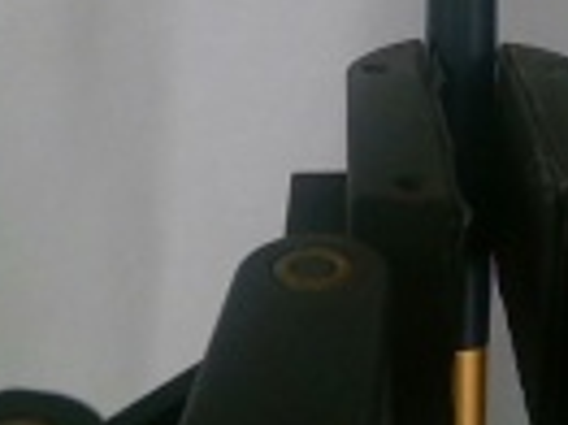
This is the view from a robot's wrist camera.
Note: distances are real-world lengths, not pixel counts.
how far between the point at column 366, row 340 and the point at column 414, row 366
0.6 in
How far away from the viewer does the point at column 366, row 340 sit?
2.5 in
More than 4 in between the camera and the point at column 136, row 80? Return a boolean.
true
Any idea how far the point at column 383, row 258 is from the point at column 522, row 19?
4.7 in
